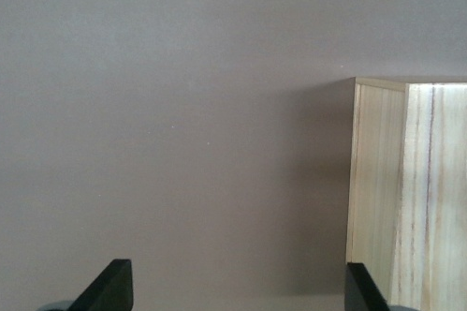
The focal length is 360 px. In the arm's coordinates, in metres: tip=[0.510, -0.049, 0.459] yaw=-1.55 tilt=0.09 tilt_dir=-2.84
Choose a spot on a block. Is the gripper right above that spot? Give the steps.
Block: at (453, 198)
Spot straight below the gripper: (249, 134)
Gap right in the image ≈ 0.244 m
Gap up in the image ≈ -0.051 m
Image right, in the arm's axes = (cos(yaw), sin(yaw)) = (cos(-1.55), sin(-1.55)) = (0.021, -1.000)
Image up, in the arm's axes = (-sin(yaw), cos(yaw)) = (1.000, 0.021)
Move = gap right * image right + gap up * image up = 0.244 * (0.021, -1.000) + (-0.051) * (1.000, 0.021) = (-0.046, -0.245) m
Goal = tip + move = (0.510, -0.049) + (-0.046, -0.245) = (0.464, -0.294) m
Distance to move = sqrt((-0.046)^2 + (-0.245)^2) = 0.249 m
Lined up (within 0.02 m)? 0.249 >= 0.02, so no
